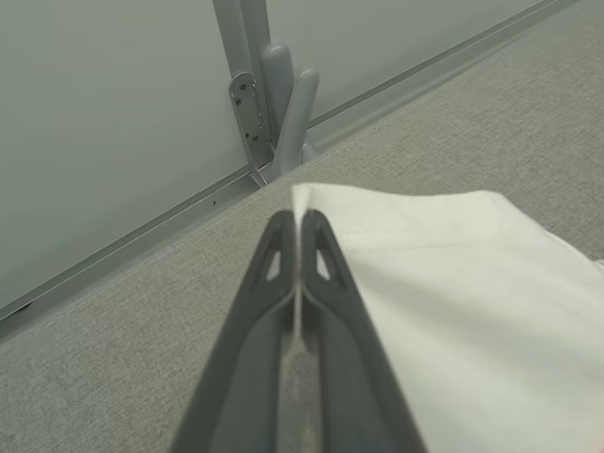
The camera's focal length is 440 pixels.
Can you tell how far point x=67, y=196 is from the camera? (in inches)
It's roughly 17.1 in from the lens.
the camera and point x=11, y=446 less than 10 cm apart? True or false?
false
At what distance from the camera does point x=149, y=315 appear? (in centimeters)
It's about 23.5 cm away.
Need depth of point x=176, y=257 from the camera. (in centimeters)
Roughly 25.5 cm.
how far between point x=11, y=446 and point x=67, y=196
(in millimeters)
Looks like 290 mm.
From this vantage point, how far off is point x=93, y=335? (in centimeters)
Looks like 23.0 cm.
